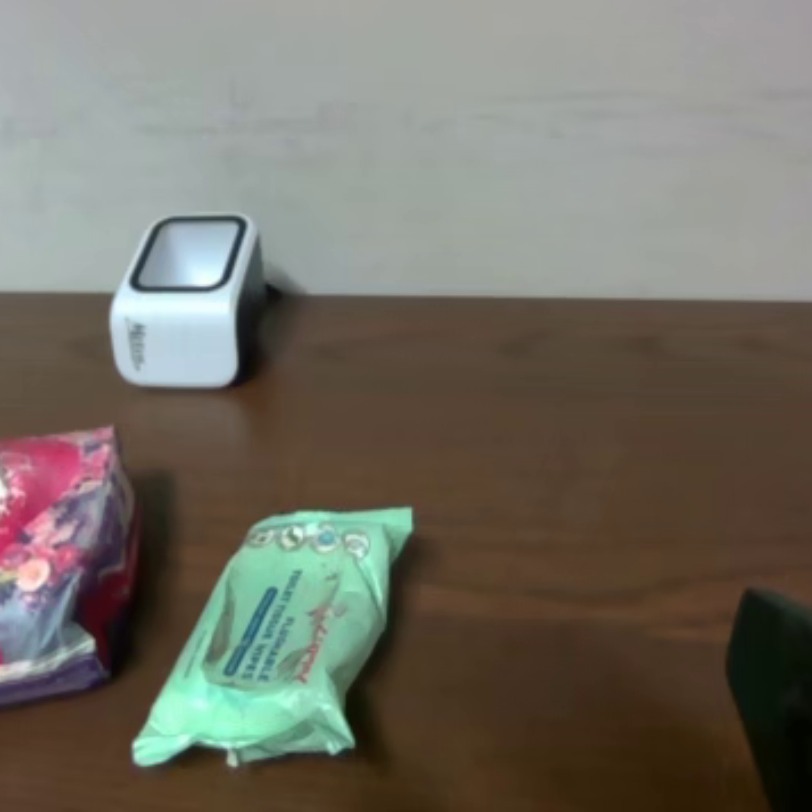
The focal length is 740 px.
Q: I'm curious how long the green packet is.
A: Along its longest axis, the green packet measures 10.6 cm.
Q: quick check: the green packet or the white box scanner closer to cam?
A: In the comparison between the green packet and the white box scanner, the closer to the camera is the green packet.
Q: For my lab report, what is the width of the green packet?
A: A gripper closing on the green packet needs an opening of about 6.4 cm.
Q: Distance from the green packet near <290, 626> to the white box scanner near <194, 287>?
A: Between the white box scanner near <194, 287> and the green packet near <290, 626>, the distance is 26.8 cm.
